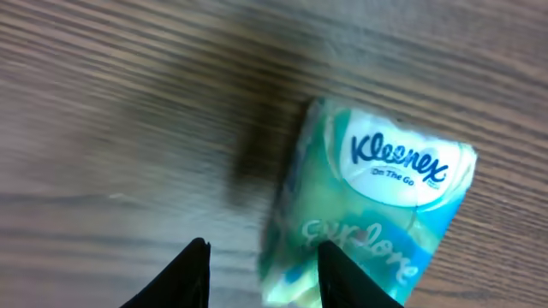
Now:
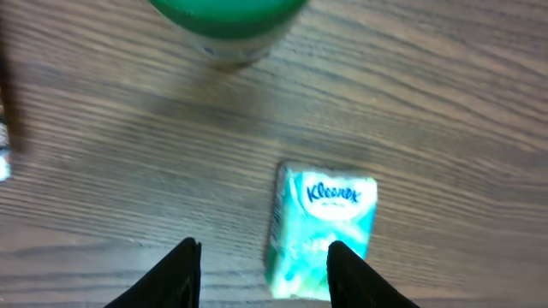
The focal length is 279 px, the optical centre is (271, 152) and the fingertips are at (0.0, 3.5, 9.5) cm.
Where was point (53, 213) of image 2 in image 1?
[9, 151]
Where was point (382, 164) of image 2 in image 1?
[512, 109]
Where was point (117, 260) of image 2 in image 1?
[94, 221]
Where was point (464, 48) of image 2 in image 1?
out of view
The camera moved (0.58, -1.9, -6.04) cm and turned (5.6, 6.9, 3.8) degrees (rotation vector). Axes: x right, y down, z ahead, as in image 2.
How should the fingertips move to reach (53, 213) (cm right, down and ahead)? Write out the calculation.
Same point in image 1: (9, 151)
Lens distortion: small
With the camera's turn undone = (9, 151) rotated by (-5.6, -6.9, -3.8) degrees = (-64, 201)
Shift in x = -64 - 53 = -117 px
Pixels from centre = -64 - 271 = -335 px
Depth = (focal length * move right - pixels from centre * move ahead) / shift = (279 * 0.58 - (-335) * (-6.04)) / (-117) = (161.82 - 2023.4) / (-117) = -1861.58 / (-117) = 15.9 cm
Right of the camera ≈ -12.6 cm
Down from the camera ≈ 3.5 cm
From the fingertips = (right, down, depth) - fingertips = (-12.6, 3.5, 15.9) - (0.0, 3.5, 9.5) = (-12.6, 0.0, 6.4) cm
Between the fingers? no
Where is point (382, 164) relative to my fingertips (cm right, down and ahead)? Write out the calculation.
Same point in image 1: (512, 109)
Lens distortion: small
With the camera's turn undone = (512, 109) rotated by (-5.6, -6.9, -3.8) degrees = (454, 126)
Shift in x = 454 - 382 = 72 px
Pixels from centre = 454 - 271 = 183 px
Depth = (focal length * move right - pixels from centre * move ahead) / shift = (279 * 0.58 - 183 * (-6.04)) / 72 = (161.82 - (-1105.32)) / 72 = 1267.14 / 72 = 17.6 cm
Right of the camera = (x - centre x) * depth / focal length = (382 - 271) * 17.6 / 279 = 7.0 cm
Down from the camera = (y - centre y) * depth / focal length = (164 - 152) * 17.6 / 279 = 0.8 cm
From the fingertips = (right, down, depth) - fingertips = (7.0, 0.8, 17.6) - (0.0, 3.5, 9.5) = (7.0, -2.7, 8.1) cm
Between the fingers? no
